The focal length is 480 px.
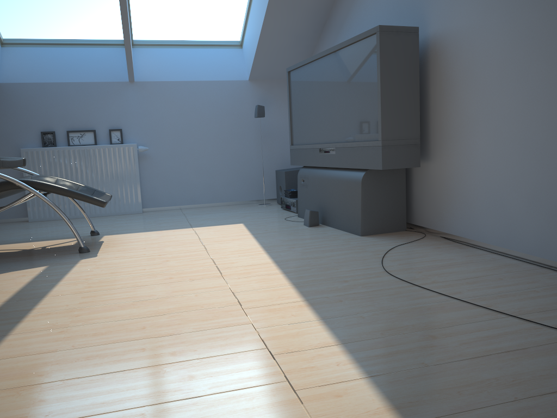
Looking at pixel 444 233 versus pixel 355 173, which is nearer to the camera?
pixel 444 233

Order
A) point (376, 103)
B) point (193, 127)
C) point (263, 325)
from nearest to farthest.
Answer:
point (263, 325) < point (376, 103) < point (193, 127)

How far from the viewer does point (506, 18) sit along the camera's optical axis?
2.63 metres

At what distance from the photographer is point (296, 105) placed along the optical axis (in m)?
4.63

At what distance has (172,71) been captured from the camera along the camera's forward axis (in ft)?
18.6

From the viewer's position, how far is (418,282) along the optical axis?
92.1 inches

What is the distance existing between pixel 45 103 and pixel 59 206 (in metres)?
1.13

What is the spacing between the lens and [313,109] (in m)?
4.27

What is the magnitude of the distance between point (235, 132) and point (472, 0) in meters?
3.44

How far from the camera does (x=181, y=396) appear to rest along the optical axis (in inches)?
53.4

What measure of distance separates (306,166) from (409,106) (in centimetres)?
145

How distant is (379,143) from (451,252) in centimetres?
88

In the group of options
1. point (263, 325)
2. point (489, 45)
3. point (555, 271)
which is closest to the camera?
point (263, 325)

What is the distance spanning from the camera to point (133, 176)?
550cm

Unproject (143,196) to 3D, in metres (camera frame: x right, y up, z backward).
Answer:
(-1.59, 0.15, -5.67)

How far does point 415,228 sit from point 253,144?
279 centimetres

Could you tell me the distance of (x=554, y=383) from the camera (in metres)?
1.33

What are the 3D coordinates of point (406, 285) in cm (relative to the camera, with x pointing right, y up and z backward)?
(61, -36, -230)

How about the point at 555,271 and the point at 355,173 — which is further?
the point at 355,173

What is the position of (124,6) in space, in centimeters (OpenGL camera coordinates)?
(-142, 187, -446)

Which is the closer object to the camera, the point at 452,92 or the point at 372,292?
the point at 372,292

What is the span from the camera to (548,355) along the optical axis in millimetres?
1501

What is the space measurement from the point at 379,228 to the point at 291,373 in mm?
2288
